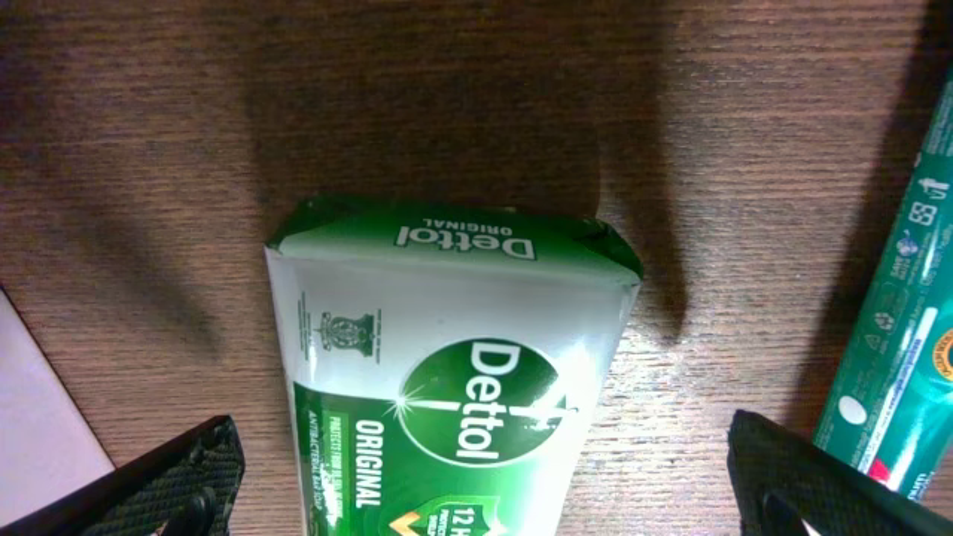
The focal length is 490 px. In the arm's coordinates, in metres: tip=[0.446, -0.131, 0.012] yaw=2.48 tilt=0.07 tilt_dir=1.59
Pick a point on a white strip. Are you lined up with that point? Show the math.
White strip: at (912, 356)
Spot straight below the gripper: (471, 443)
Gap right in the image ~ 0.083 m
Gap up in the image ~ 0.018 m
Image right, in the arm's axes = (cos(yaw), sin(yaw)) = (cos(2.48), sin(2.48)) = (-0.789, 0.614)
Image up, in the arm's axes = (-sin(yaw), cos(yaw)) = (-0.614, -0.789)
Move = gap right * image right + gap up * image up = 0.083 * (-0.789, 0.614) + 0.018 * (-0.614, -0.789) = (-0.077, 0.037) m
Target = tip + move = (0.446, -0.131) + (-0.077, 0.037) = (0.369, -0.094) m
Length of the move = sqrt((-0.077)**2 + 0.037**2) = 0.085 m
Lined up (within 0.02 m)? 0.085 >= 0.02, so no
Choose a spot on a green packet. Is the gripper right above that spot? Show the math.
Green packet: at (454, 307)
Spot straight below the gripper: (471, 443)
Gap right in the image ~ -0.002 m
Gap up in the image ~ 0.037 m
Image right, in the arm's axes = (cos(yaw), sin(yaw)) = (cos(2.48), sin(2.48)) = (-0.789, 0.614)
Image up, in the arm's axes = (-sin(yaw), cos(yaw)) = (-0.614, -0.789)
Move = gap right * image right + gap up * image up = -0.002 * (-0.789, 0.614) + 0.037 * (-0.614, -0.789) = (-0.021, -0.030) m
Target = tip + move = (0.446, -0.131) + (-0.021, -0.030) = (0.425, -0.161) m
Length of the move = sqrt((-0.021)**2 + (-0.030)**2) = 0.037 m
Lined up (within 0.02 m)? 0.037 >= 0.02, so no
